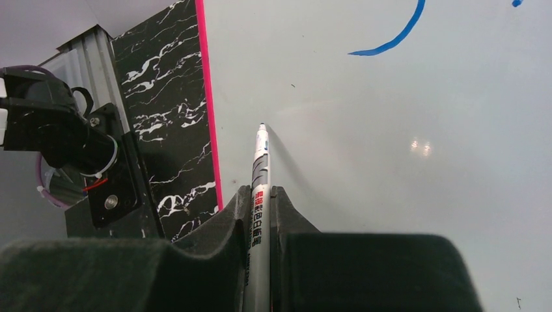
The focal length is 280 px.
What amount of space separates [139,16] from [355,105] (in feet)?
1.874

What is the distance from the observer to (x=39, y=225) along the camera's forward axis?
15.70 inches

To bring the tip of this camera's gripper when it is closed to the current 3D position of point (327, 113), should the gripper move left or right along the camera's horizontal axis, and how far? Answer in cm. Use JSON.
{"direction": "right", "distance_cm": 4.0}

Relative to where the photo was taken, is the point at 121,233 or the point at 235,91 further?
the point at 121,233

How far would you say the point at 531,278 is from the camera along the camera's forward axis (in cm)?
16.5

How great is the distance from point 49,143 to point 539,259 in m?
0.436

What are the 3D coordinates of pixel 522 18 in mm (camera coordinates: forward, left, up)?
(110, -97, 55)

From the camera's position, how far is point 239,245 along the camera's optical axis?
0.236ft

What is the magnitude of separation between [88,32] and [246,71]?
558 millimetres

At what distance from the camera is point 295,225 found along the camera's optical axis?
0.090 m

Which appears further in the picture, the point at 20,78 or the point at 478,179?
the point at 20,78

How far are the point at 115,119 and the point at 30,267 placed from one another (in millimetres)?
476

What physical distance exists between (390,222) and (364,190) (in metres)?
0.030

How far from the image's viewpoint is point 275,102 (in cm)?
18.8

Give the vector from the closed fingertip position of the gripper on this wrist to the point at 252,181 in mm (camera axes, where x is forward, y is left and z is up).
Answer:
(1, 5, 6)

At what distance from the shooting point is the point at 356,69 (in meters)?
0.152

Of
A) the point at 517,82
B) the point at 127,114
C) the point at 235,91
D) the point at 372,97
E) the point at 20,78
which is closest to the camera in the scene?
the point at 517,82

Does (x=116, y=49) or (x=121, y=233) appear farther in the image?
(x=116, y=49)

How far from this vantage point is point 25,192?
43.1 centimetres

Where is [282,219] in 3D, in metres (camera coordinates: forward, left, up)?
(0.095, -0.002, -0.020)

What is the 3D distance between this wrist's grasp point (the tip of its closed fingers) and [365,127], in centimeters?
7.5

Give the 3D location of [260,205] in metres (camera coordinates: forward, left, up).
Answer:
(0.117, 0.007, -0.019)

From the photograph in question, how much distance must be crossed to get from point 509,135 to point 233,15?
16.3cm

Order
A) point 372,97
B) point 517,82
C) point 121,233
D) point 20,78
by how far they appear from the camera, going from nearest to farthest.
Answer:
point 517,82
point 372,97
point 20,78
point 121,233

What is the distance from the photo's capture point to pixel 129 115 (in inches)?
17.46

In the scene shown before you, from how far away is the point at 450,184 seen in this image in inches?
6.57

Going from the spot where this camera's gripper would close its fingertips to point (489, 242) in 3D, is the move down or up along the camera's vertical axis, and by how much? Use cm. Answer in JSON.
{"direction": "down", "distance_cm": 3.4}
